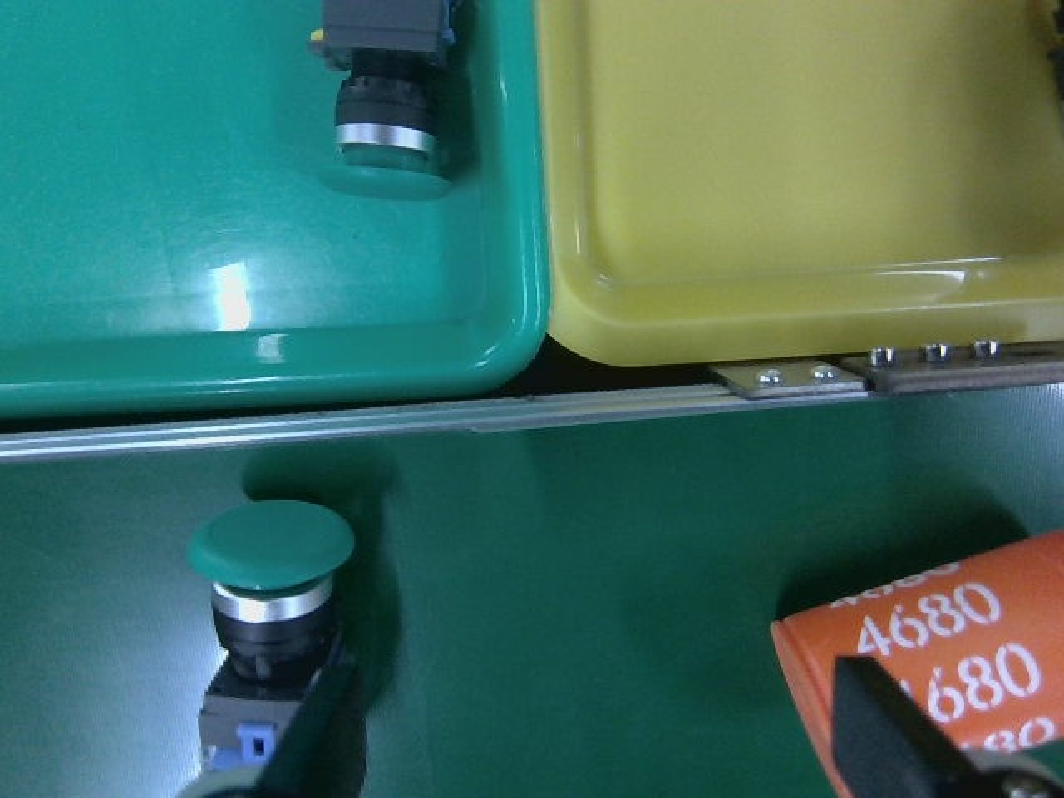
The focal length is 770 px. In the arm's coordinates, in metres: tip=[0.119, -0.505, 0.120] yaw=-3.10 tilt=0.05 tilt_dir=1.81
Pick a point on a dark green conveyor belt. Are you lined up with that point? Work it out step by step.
Dark green conveyor belt: pixel (566, 549)
Going straight down, the gripper lands at: (570, 539)
Error right in the picture ≈ -0.001 m
Error up in the picture ≈ -0.003 m
Picture right, in the arm's axes = (cos(yaw), sin(yaw)) = (cos(-3.10), sin(-3.10)) = (-0.999, -0.042)
Picture up, in the arm's axes = (-sin(yaw), cos(yaw)) = (0.042, -0.999)
Move = error right × picture right + error up × picture up = -0.001 × (-0.999, -0.042) + (-0.003) × (0.042, -0.999) = (0.001, 0.003) m
New position = tip + move = (0.119, -0.505) + (0.001, 0.003) = (0.120, -0.502) m
Distance to move = √(0.001² + 0.003²) = 0.003 m
Lined up (within 0.02 m)? 0.003 < 0.02, so yes
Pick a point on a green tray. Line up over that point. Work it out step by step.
Green tray: pixel (167, 356)
Going straight down, the gripper lands at: (570, 539)
Error right in the picture ≈ -0.129 m
Error up in the picture ≈ 0.060 m
Picture right, in the arm's axes = (cos(yaw), sin(yaw)) = (cos(-3.10), sin(-3.10)) = (-0.999, -0.042)
Picture up, in the arm's axes = (-sin(yaw), cos(yaw)) = (0.042, -0.999)
Move = error right × picture right + error up × picture up = -0.129 × (-0.999, -0.042) + 0.060 × (0.042, -0.999) = (0.131, -0.055) m
New position = tip + move = (0.119, -0.505) + (0.131, -0.055) = (0.250, -0.560) m
Distance to move = √(0.131² + (-0.055)²) = 0.142 m
Lined up already (within 0.02 m)? 0.142 ≥ 0.02, so no
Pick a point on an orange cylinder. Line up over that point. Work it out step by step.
Orange cylinder: pixel (930, 640)
Going straight down, the gripper lands at: (570, 539)
Error right in the picture ≈ 0.104 m
Error up in the picture ≈ -0.026 m
Picture right, in the arm's axes = (cos(yaw), sin(yaw)) = (cos(-3.10), sin(-3.10)) = (-0.999, -0.042)
Picture up, in the arm's axes = (-sin(yaw), cos(yaw)) = (0.042, -0.999)
Move = error right × picture right + error up × picture up = 0.104 × (-0.999, -0.042) + (-0.026) × (0.042, -0.999) = (-0.105, 0.022) m
New position = tip + move = (0.119, -0.505) + (-0.105, 0.022) = (0.014, -0.483) m
Distance to move = √((-0.105)² + 0.022²) = 0.107 m
Lined up already (within 0.02 m)? 0.107 ≥ 0.02, so no
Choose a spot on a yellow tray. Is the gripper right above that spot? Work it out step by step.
Yellow tray: pixel (798, 300)
Going straight down, the gripper lands at: (570, 539)
Error right in the picture ≈ 0.074 m
Error up in the picture ≈ 0.073 m
Picture right, in the arm's axes = (cos(yaw), sin(yaw)) = (cos(-3.10), sin(-3.10)) = (-0.999, -0.042)
Picture up, in the arm's axes = (-sin(yaw), cos(yaw)) = (0.042, -0.999)
Move = error right × picture right + error up × picture up = 0.074 × (-0.999, -0.042) + 0.073 × (0.042, -0.999) = (-0.071, -0.076) m
New position = tip + move = (0.119, -0.505) + (-0.071, -0.076) = (0.048, -0.581) m
Distance to move = √((-0.071)² + (-0.076)²) = 0.104 m
Lined up (within 0.02 m)? 0.104 ≥ 0.02, so no
